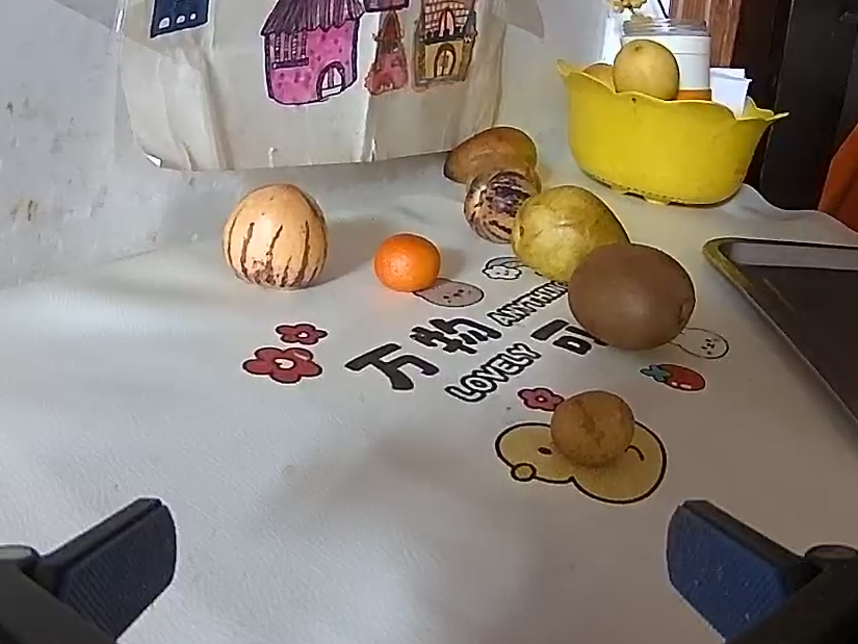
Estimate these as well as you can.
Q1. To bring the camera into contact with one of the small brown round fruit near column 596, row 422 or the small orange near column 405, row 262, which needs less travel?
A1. The small brown round fruit.

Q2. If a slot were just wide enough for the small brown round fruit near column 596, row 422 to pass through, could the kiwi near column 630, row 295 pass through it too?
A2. No.

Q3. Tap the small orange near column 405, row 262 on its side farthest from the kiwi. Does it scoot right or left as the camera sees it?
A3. Right.

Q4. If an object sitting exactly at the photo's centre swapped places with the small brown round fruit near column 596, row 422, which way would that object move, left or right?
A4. Right.

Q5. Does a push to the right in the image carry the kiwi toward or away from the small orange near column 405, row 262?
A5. Away from.

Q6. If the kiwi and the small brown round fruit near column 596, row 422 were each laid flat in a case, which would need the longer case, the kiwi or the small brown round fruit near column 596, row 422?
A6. The kiwi.

